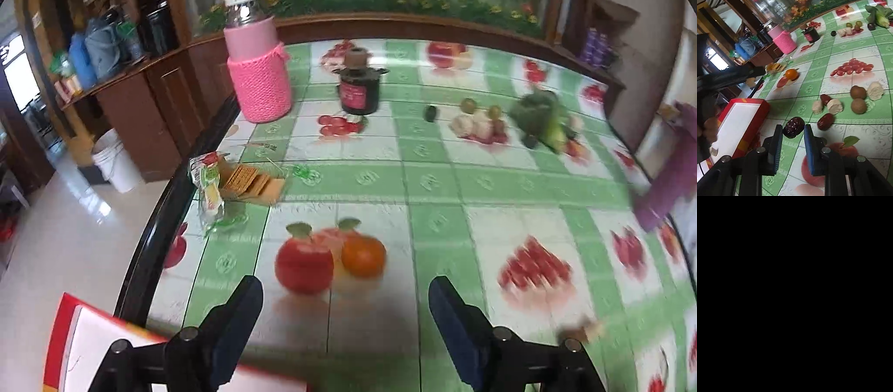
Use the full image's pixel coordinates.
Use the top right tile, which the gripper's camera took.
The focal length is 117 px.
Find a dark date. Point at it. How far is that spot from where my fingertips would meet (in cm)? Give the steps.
Where the fingertips would meet: at (793, 131), depth ≈ 12.9 cm
Dark date: at (793, 127), depth ≈ 11.7 cm
Ahead = object depth − fingertip depth = 11.7 − 12.9 = -1.2 cm
Right of the fingertips ≈ 0.0 cm
Down from the fingertips ≈ -0.7 cm
Distance = √(ahead² + right² + down²) = √((-1.2)² + 0.0² + (-0.7)²) = 1.4 cm
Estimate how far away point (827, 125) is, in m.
0.157
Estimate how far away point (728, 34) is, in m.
1.734
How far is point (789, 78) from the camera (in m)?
0.323
